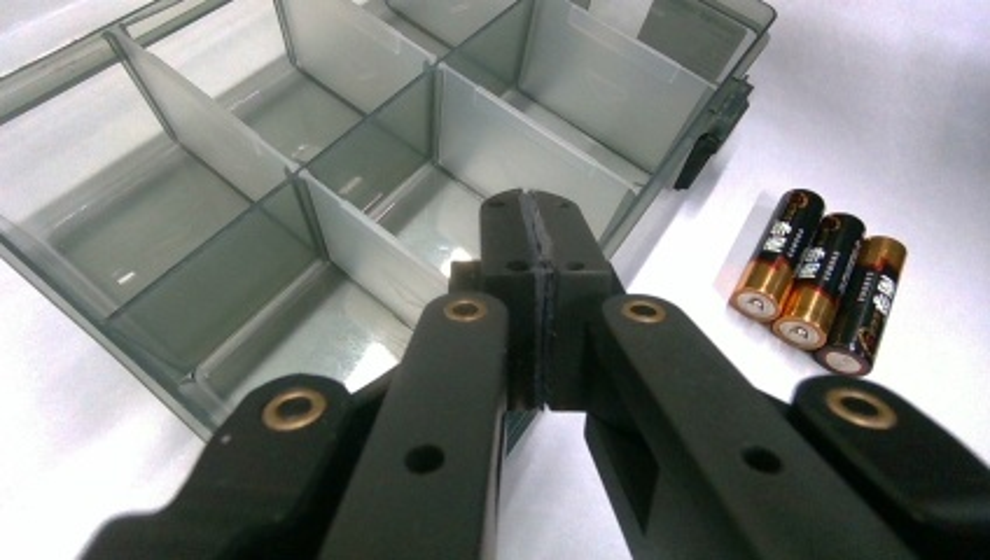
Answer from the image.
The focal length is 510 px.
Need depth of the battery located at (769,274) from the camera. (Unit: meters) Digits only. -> 0.152
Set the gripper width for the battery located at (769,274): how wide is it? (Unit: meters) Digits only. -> 0.012
